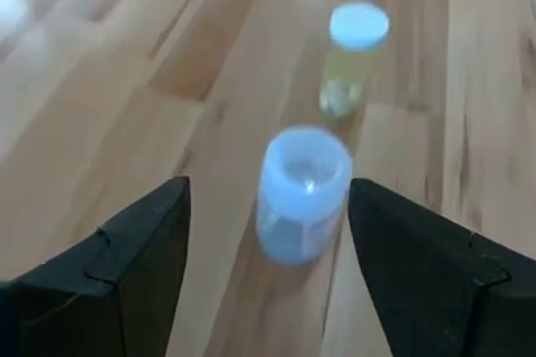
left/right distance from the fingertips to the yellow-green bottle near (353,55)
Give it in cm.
right: 4.4 cm
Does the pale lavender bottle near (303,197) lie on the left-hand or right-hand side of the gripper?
right
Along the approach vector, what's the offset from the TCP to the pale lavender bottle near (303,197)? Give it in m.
0.037 m
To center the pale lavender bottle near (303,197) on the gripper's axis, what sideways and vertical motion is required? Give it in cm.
right: 1.2 cm, down: 2.0 cm
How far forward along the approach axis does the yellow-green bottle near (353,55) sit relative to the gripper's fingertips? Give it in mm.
105 mm
